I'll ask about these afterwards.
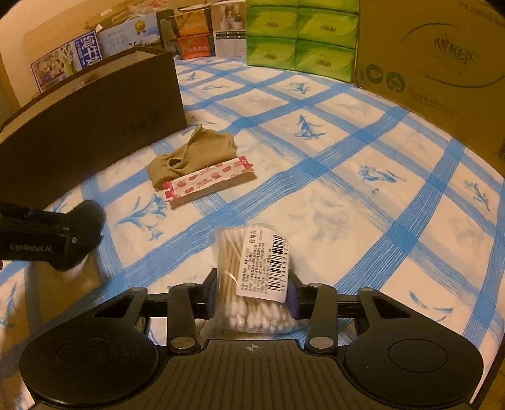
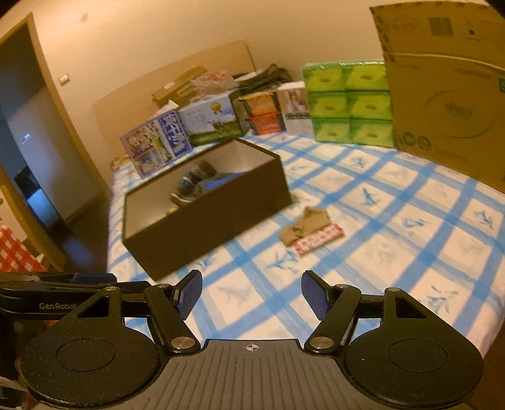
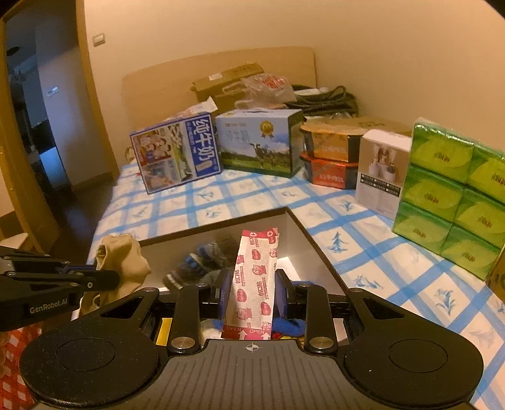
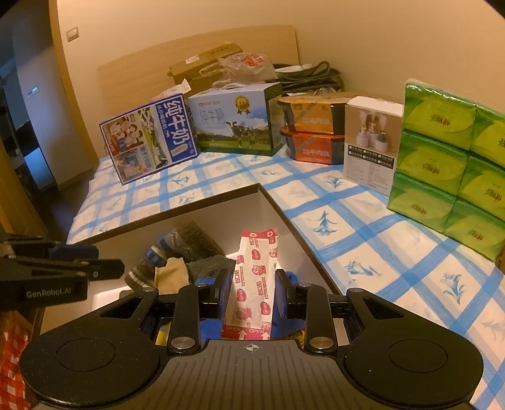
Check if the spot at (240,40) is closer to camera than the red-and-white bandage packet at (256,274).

no

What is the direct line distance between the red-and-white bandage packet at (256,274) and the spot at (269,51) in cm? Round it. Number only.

165

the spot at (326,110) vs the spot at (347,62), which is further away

spot at (347,62)

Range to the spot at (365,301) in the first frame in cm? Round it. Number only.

8

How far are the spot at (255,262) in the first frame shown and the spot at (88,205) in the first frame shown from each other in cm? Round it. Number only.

19

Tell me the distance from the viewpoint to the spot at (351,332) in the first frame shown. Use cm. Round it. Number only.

12

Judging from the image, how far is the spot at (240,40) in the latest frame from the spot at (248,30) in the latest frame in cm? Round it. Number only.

10

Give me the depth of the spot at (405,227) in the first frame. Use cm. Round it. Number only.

19

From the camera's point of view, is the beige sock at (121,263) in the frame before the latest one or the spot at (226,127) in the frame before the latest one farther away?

spot at (226,127) in the frame before the latest one

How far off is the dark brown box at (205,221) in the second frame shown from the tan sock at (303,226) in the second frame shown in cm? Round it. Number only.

18

